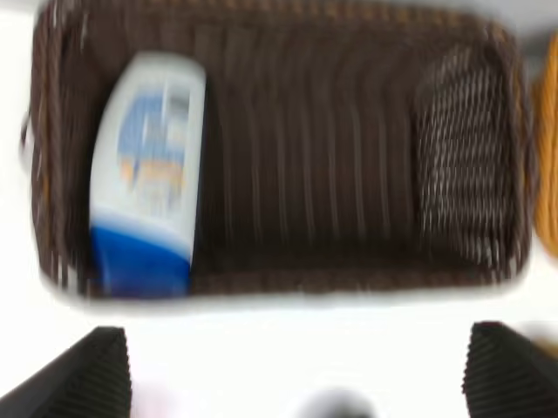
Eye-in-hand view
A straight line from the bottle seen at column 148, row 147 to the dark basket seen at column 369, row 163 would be 198 mm long.
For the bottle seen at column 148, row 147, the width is 60 mm.
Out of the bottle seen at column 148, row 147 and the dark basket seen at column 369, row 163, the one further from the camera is the dark basket.
